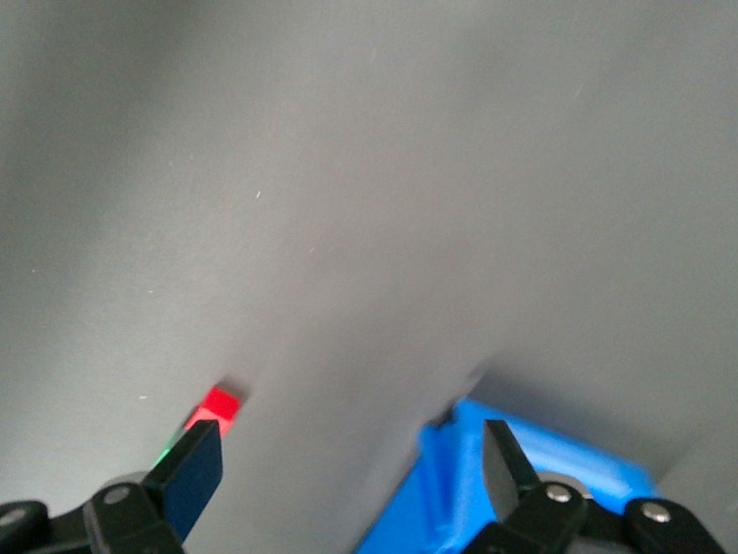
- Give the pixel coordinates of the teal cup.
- I can't see the teal cup here.
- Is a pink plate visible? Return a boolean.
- false
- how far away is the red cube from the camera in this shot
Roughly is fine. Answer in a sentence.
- Its depth is about 48 centimeters.
